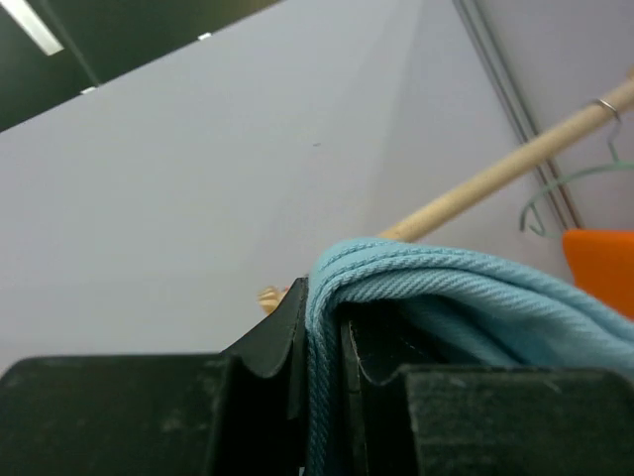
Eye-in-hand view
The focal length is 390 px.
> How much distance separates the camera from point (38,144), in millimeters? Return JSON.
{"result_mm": 547}
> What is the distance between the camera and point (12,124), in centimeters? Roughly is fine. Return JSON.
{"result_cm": 54}
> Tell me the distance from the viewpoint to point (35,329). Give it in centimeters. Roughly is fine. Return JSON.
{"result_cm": 55}
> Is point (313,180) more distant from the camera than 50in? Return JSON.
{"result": false}
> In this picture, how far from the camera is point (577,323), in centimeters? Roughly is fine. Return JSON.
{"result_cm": 11}
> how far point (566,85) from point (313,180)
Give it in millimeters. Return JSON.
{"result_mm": 505}
